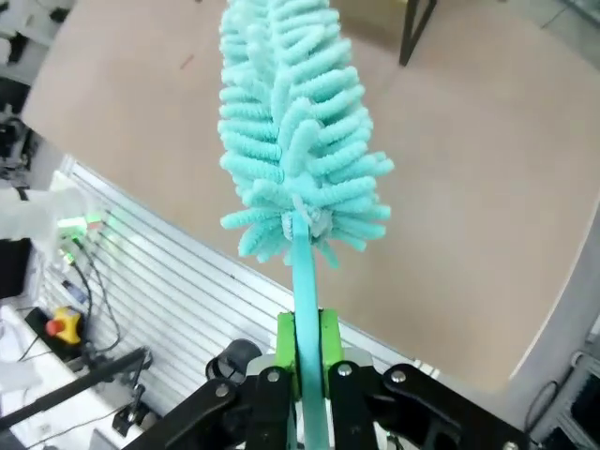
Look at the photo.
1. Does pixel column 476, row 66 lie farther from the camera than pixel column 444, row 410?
Yes
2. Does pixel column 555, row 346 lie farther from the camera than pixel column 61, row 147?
Yes
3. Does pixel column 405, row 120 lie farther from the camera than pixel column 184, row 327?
No
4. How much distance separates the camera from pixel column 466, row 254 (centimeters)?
Maybe 44.1 cm.
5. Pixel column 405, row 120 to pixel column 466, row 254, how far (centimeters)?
Around 21.1 cm, point to point.
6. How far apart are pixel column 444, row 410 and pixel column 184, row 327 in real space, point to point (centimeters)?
Somewhere around 69.4 cm.
